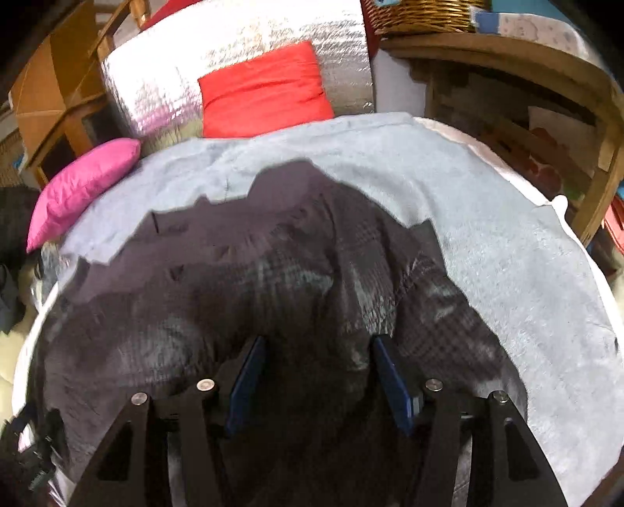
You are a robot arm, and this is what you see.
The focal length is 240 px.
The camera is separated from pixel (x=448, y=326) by 11.1 cm.
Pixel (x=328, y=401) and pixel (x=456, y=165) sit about 36.9 cm from each other.
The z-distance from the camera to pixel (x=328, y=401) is 10.5 cm.
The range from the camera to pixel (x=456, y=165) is 29.9 cm.
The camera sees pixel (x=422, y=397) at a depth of 6.6 cm.
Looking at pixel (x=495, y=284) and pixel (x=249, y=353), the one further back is pixel (x=495, y=284).
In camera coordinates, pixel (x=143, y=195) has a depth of 42.0 cm.
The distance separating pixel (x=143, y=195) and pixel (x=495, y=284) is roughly 63.3 cm.
